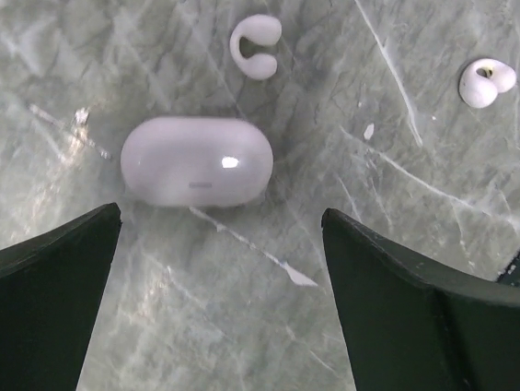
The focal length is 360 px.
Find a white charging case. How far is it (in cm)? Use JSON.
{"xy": [179, 160], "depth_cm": 15.2}
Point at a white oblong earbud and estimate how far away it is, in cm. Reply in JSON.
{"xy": [488, 77], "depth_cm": 18.9}
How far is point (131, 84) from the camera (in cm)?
16.4
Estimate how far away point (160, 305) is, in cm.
19.0
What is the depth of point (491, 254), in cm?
22.1
